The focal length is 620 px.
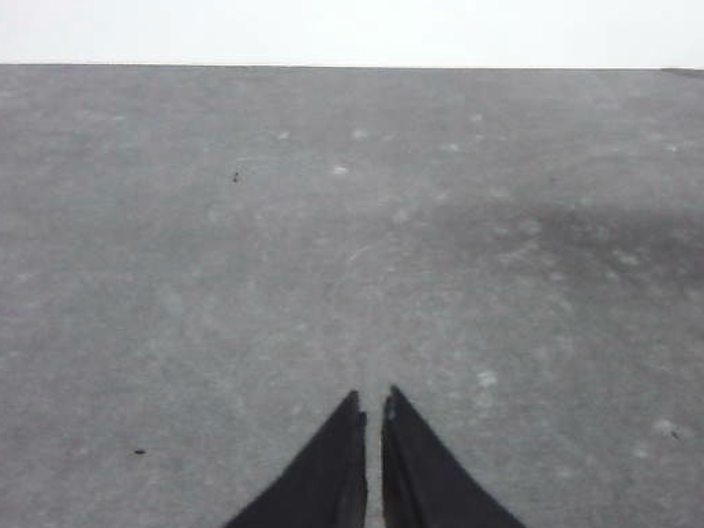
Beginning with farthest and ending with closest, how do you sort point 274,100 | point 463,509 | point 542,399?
1. point 274,100
2. point 542,399
3. point 463,509

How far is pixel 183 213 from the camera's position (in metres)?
0.419

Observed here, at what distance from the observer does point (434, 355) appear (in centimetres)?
30.2

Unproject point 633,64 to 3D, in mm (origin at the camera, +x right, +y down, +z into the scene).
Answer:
(325, -230, 706)

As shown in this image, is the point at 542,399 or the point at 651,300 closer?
the point at 542,399

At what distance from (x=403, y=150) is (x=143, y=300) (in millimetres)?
257

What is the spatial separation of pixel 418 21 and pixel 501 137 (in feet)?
0.707

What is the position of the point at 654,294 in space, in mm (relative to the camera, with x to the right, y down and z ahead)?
(170, 17, 345)

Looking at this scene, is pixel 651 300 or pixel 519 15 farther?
pixel 519 15

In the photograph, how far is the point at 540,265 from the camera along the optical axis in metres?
0.369

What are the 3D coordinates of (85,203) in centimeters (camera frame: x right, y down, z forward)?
(-18.1, -4.1, 43.0)

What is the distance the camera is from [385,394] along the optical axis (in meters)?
0.275

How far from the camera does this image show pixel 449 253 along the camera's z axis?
37.9 cm

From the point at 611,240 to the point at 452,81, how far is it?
0.335m

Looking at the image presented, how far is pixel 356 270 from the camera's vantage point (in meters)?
0.363

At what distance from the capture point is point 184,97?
61.0 centimetres

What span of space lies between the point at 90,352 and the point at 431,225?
0.216 meters

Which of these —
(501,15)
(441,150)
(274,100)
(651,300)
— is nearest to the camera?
(651,300)

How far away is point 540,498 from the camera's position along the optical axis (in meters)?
0.235

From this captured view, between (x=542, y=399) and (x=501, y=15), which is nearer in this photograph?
(x=542, y=399)

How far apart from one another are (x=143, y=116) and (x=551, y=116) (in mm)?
376

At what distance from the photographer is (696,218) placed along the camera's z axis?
415mm

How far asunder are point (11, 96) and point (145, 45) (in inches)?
5.86
